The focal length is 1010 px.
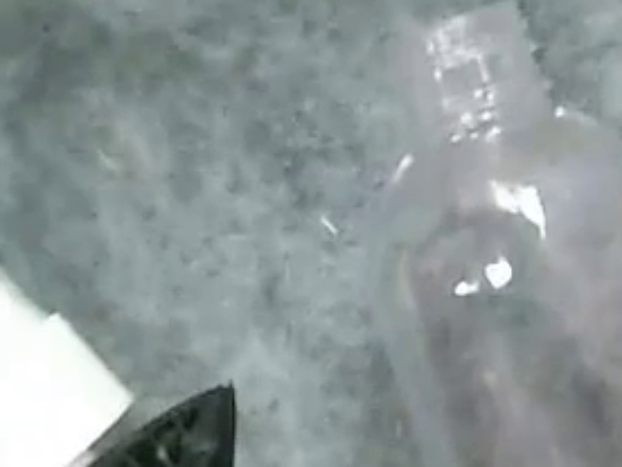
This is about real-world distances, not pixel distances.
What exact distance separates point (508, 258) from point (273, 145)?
1.59 inches

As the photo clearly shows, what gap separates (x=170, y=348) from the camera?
158mm

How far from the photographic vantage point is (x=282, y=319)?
158 millimetres

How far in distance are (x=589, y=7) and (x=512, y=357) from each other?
0.055 meters

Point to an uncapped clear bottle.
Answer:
[546,355]

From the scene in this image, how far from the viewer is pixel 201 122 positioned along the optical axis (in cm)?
15.3

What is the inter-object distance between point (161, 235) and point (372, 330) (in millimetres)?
36

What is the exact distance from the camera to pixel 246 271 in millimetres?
157

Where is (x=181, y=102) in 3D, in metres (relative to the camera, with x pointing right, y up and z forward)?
(-0.019, 0.019, 0.153)

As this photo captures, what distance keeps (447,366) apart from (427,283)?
1.4cm

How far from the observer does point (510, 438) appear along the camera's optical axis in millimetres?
162

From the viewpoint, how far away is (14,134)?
5.97 inches

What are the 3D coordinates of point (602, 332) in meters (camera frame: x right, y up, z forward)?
(0.046, -0.016, 0.159)

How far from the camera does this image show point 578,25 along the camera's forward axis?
0.506 ft

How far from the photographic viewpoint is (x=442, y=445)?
0.532 ft
